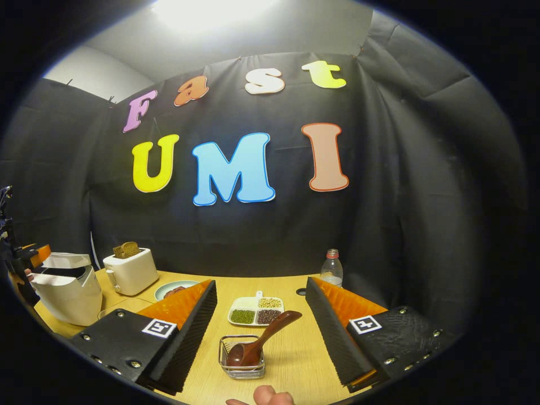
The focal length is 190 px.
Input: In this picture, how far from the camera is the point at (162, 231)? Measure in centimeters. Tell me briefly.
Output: The camera is 73.1 cm from the point at (162, 231).
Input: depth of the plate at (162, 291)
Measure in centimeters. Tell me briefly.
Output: Approximately 51.0 cm.
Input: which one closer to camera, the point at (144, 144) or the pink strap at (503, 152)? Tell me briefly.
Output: No pink strap in view, so I can't say.
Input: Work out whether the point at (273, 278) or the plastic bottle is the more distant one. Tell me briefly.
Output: The farther one is the point at (273, 278).
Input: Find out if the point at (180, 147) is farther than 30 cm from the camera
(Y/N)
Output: Y
